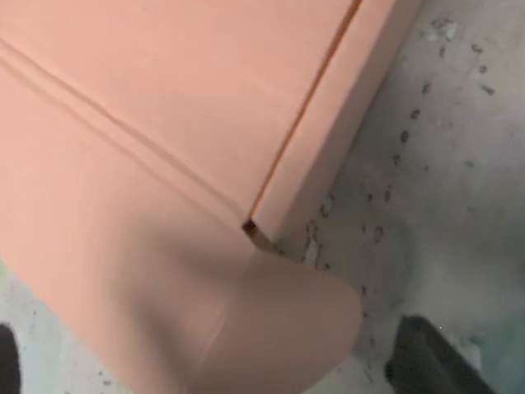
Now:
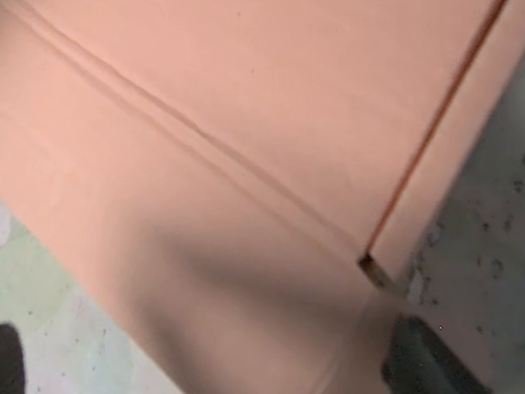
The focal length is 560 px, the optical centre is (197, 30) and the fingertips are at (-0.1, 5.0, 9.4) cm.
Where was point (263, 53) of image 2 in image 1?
[165, 44]
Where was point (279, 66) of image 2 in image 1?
[179, 55]
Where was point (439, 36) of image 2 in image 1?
[310, 28]
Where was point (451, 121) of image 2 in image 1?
[318, 101]
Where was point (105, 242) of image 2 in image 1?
[30, 226]
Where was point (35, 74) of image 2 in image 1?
out of view
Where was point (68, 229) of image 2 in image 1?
out of view
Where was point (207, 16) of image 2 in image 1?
[117, 11]
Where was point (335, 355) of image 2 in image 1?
[223, 310]
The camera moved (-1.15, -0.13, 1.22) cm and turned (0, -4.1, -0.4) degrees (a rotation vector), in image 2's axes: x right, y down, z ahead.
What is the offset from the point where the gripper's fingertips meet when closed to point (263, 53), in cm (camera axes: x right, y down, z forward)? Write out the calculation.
Same point in image 1: (165, 44)
Lens distortion: small
Corrected for the turn = (165, 44) rotated by (0, 4.1, 0.4) degrees = (205, 44)
Shift in x = 205 - 263 = -58 px
Pixels from centre = 205 - 197 = 8 px
Depth = (focal length · move right - pixels from centre · move ahead) / shift = (560 · (-1.15) - 8 · 1.22) / (-58) = (-644 - 9.76) / (-58) = -653.76 / (-58) = 11.3 cm
Right of the camera = (x - centre x) · depth / focal length = (263 - 197) · 11.3 / 560 = 1.3 cm
Down from the camera = (y - centre y) · depth / focal length = (53 - 30) · 11.3 / 560 = 0.5 cm
Offset = (right, down, depth) - fingertips = (1.3, 0.5, 11.3) - (-0.1, 5.0, 9.4) = (1.4, -4.5, 1.9) cm
Between the fingers? no
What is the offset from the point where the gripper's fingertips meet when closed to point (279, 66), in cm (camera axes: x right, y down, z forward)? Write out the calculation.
Same point in image 1: (179, 55)
Lens distortion: small
Corrected for the turn = (179, 55) rotated by (0, 4.1, 0.4) degrees = (219, 55)
Shift in x = 219 - 279 = -60 px
Pixels from centre = 219 - 197 = 22 px
Depth = (focal length · move right - pixels from centre · move ahead) / shift = (560 · (-1.15) - 22 · 1.22) / (-60) = (-644 - 26.84) / (-60) = -670.84 / (-60) = 11.2 cm
Right of the camera = (x - centre x) · depth / focal length = (279 - 197) · 11.2 / 560 = 1.6 cm
Down from the camera = (y - centre y) · depth / focal length = (66 - 30) · 11.2 / 560 = 0.7 cm
Offset = (right, down, depth) - fingertips = (1.6, 0.7, 11.2) - (-0.1, 5.0, 9.4) = (1.7, -4.3, 1.8) cm
Between the fingers? no
